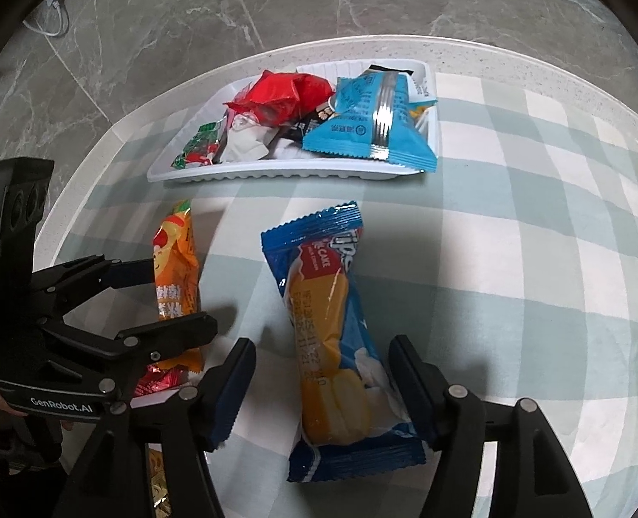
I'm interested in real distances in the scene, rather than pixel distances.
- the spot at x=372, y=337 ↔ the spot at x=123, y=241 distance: 0.282 m.
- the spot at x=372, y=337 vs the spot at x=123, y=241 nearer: The spot at x=372, y=337.
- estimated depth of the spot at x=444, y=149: 0.173 m.
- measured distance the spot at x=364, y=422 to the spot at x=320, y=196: 0.146 m.
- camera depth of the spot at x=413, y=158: 0.130 m.
